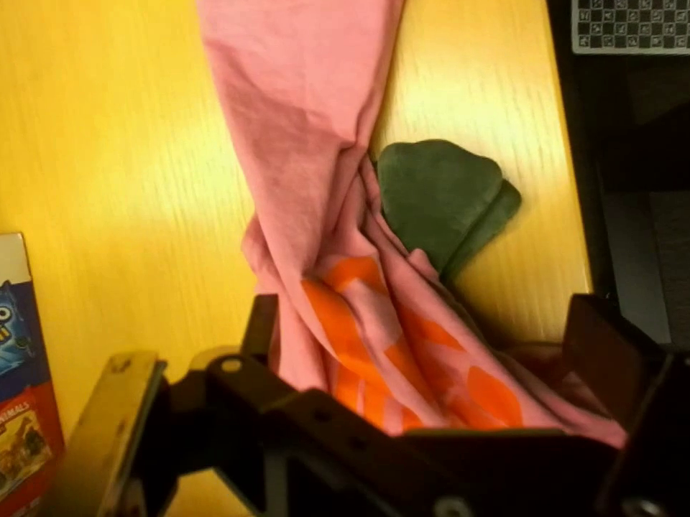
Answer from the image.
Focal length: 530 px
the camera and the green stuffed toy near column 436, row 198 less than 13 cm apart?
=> nope
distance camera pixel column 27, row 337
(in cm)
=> 39.3
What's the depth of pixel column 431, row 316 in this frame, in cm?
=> 26.6
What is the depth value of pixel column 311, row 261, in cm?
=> 25.1
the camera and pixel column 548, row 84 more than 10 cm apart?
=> yep
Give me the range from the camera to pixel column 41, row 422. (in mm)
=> 393
